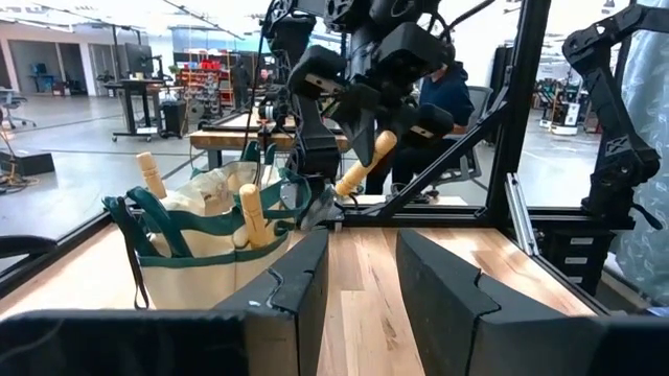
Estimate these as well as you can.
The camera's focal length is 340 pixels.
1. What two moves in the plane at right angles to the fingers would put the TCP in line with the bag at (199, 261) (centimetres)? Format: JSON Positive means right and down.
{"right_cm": -13, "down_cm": 11}
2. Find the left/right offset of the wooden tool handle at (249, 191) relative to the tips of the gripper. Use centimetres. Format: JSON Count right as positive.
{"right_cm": -9}
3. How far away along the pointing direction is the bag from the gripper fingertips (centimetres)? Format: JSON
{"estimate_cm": 17}
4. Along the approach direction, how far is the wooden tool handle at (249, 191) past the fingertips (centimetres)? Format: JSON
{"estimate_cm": 18}
